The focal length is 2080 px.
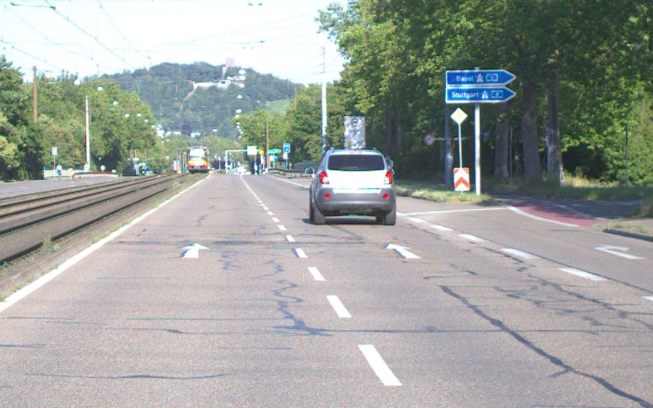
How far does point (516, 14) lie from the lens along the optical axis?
79.5m

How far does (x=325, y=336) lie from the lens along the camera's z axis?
17.6m

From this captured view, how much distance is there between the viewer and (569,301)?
21.9 metres

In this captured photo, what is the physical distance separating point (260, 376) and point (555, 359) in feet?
8.43

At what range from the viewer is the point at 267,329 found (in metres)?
18.3

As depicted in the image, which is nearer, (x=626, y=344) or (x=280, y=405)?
(x=280, y=405)

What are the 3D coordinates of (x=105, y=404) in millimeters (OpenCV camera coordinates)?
(-1359, 1223, 12738)

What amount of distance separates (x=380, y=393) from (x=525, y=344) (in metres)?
3.90

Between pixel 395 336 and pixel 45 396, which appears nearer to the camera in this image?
pixel 45 396

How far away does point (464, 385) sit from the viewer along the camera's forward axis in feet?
45.5

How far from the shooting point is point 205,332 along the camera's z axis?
17.9 m

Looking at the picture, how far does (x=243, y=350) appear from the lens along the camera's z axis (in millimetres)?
16310

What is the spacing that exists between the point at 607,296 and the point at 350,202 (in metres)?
22.3

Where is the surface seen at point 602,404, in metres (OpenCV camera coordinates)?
(1.70, 1.23, 12.94)

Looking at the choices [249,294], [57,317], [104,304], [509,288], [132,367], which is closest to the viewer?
[132,367]

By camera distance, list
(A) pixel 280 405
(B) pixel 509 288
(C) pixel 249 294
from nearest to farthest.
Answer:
(A) pixel 280 405 → (C) pixel 249 294 → (B) pixel 509 288

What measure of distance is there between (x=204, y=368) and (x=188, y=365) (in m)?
0.19

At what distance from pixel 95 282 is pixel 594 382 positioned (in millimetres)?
11531

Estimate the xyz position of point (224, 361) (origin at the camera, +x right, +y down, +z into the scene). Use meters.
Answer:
(-0.76, 1.16, 15.41)

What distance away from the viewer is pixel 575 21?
79271 millimetres

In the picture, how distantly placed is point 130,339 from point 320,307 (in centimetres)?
391

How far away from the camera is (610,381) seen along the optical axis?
559 inches

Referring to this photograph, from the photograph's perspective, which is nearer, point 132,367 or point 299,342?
point 132,367
